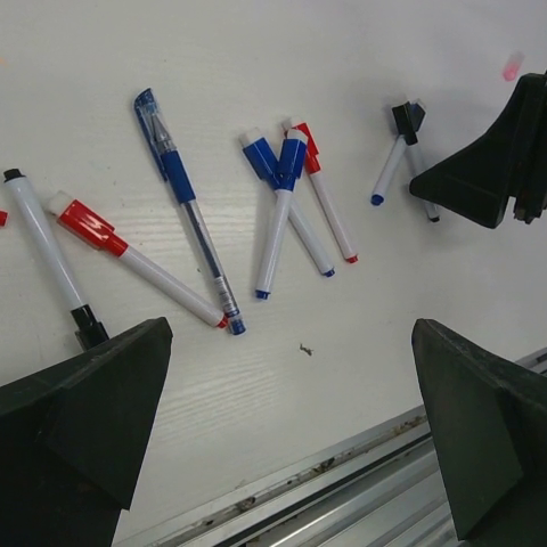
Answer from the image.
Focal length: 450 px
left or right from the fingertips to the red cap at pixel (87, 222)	left
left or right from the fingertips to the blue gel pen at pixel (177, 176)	left
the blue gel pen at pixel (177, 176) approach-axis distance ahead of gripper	12.2 cm
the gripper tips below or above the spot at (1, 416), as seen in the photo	above
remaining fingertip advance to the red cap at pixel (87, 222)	7.8 cm
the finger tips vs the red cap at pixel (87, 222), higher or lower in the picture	lower
